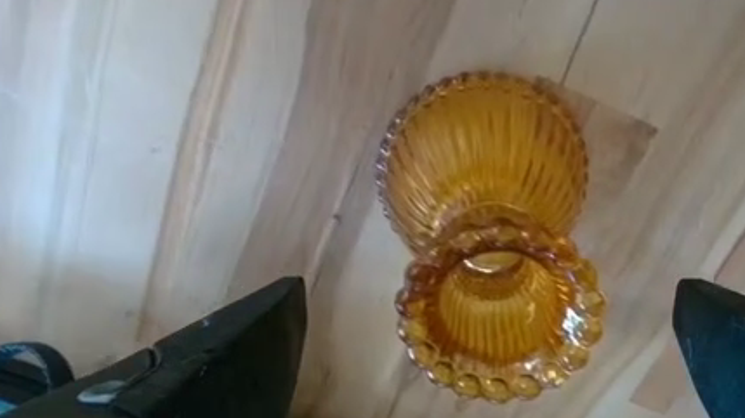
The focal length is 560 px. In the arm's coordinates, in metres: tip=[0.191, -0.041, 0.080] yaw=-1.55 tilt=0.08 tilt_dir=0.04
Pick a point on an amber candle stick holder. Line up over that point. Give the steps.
Amber candle stick holder: pixel (483, 148)
Spot straight below the gripper: (490, 302)
Error right in the picture: about 0.001 m
Error up in the picture: about 0.025 m
Picture right, in the arm's axes = (cos(yaw), sin(yaw)) = (cos(-1.55), sin(-1.55)) = (0.021, -1.000)
Picture up, in the arm's axes = (-sin(yaw), cos(yaw)) = (1.000, 0.021)
Move = error right * picture right + error up * picture up = 0.001 * (0.021, -1.000) + 0.025 * (1.000, 0.021) = (0.025, 0.000) m
Target = tip + move = (0.191, -0.041) + (0.025, 0.000) = (0.216, -0.041) m
Length of the move = sqrt(0.025^2 + 0.000^2) = 0.025 m
Lined up already (within 0.02 m)? 0.025 >= 0.02, so no
